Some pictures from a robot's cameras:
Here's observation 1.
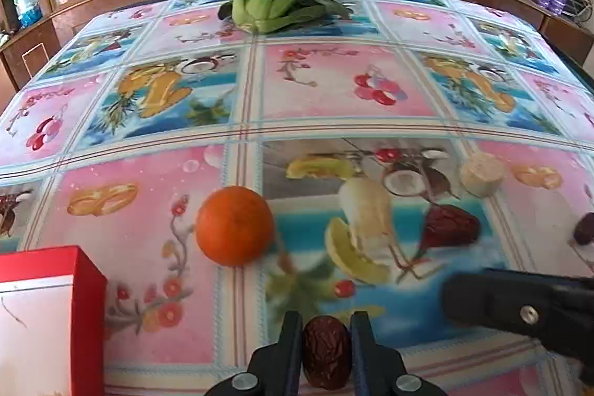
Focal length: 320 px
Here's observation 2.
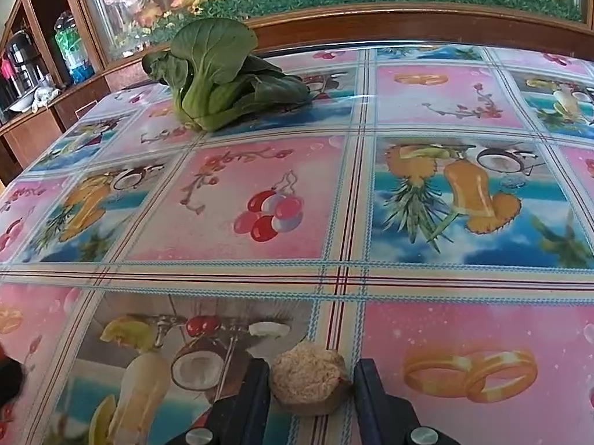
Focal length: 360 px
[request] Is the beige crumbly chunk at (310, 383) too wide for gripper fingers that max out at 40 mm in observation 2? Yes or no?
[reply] No.
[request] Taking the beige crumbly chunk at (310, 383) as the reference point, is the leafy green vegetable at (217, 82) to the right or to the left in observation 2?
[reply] Left.
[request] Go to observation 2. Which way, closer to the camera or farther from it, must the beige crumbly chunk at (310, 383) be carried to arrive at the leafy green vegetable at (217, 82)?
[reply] Farther.
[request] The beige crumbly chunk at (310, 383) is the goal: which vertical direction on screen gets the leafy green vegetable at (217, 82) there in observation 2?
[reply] Down.
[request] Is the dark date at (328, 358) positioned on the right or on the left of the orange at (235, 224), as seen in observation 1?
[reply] Right.
